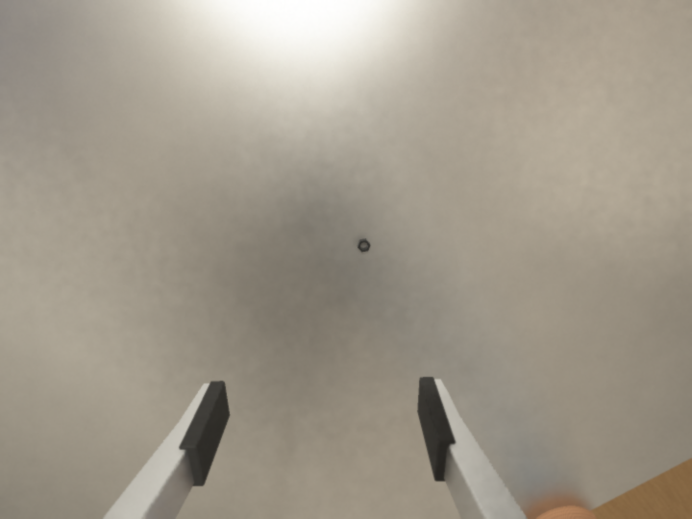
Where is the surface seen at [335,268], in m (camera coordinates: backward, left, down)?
(-0.333, 0.009, 0.008)

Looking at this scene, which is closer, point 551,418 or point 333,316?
point 333,316

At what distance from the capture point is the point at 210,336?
352mm

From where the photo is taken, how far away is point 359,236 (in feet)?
1.06

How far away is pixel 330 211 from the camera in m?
0.31

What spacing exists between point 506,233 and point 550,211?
0.04m

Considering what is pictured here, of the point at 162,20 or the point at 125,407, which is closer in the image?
the point at 162,20

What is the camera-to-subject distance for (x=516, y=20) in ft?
0.88

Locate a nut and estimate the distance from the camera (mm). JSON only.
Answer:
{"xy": [363, 241], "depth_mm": 319}

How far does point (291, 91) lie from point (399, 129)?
0.08 m

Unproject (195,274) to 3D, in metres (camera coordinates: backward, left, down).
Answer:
(-0.328, 0.127, 0.013)

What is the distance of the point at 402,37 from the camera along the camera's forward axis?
269 millimetres

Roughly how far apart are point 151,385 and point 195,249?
151 mm

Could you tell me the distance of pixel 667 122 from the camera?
300 millimetres

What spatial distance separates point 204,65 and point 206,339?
225 millimetres

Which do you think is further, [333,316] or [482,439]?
[482,439]

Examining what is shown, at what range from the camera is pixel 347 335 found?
1.178 ft

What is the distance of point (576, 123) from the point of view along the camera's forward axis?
11.69 inches
